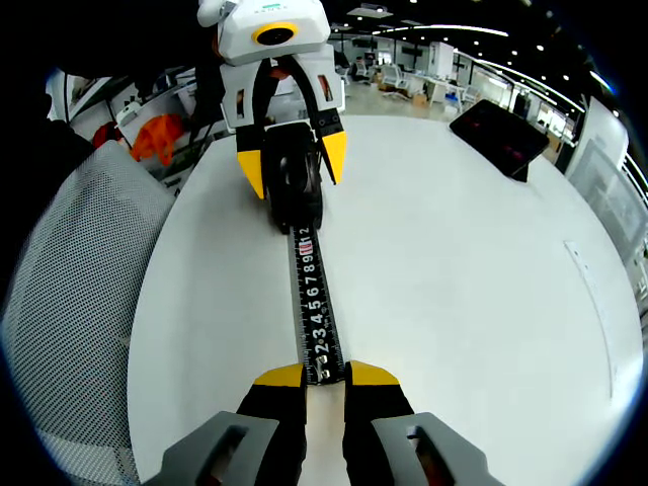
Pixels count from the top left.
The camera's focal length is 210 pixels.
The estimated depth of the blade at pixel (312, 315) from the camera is 136 mm.
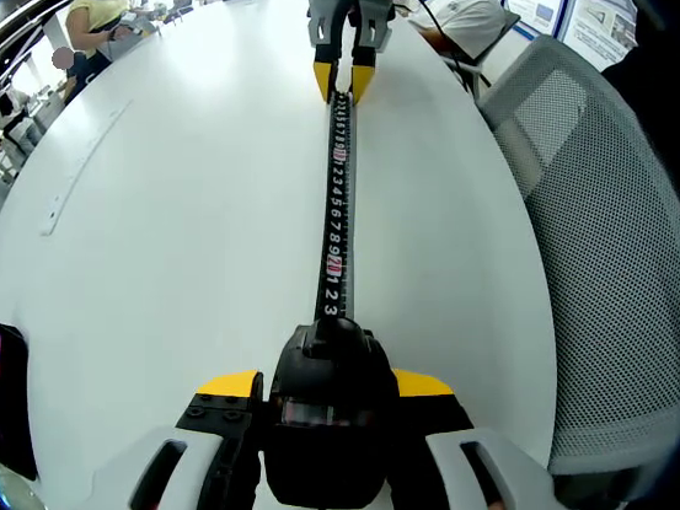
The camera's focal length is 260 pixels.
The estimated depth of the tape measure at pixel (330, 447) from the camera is 70 mm.
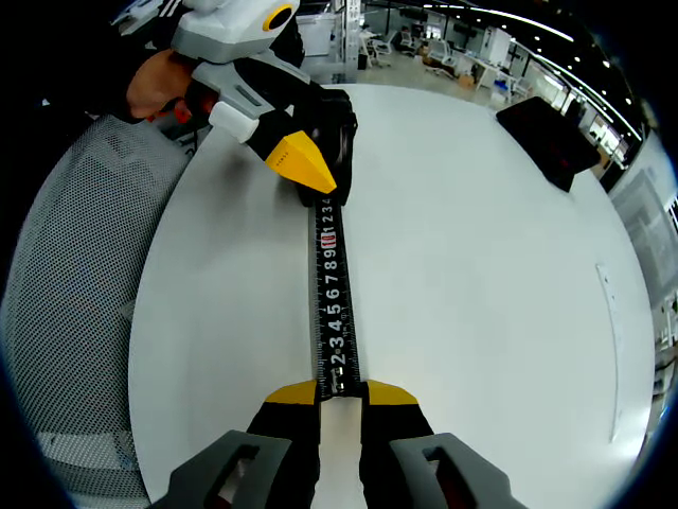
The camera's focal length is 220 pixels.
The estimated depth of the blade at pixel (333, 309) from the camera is 126 mm.
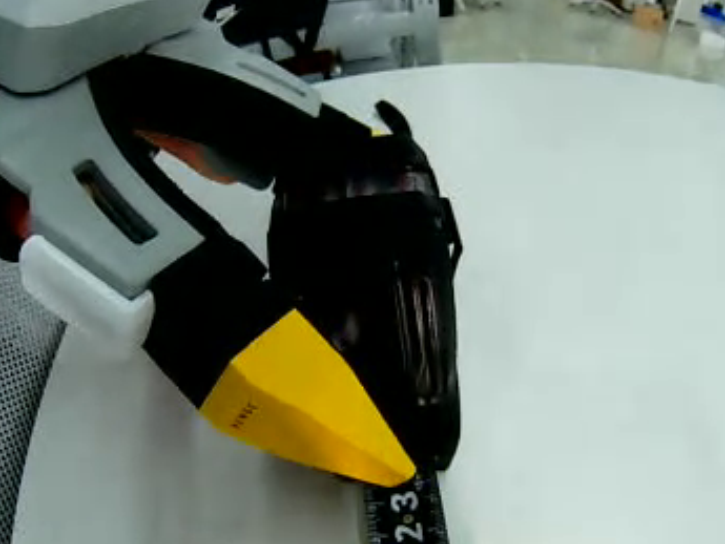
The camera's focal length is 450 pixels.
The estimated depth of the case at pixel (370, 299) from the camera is 118 mm.
